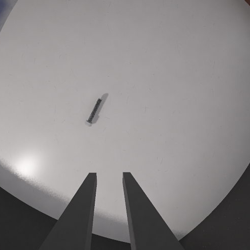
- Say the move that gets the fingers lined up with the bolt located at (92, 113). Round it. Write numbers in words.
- Left: four centimetres, up: two centimetres.
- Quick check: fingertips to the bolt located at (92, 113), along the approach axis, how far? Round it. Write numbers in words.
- Twenty-two centimetres.
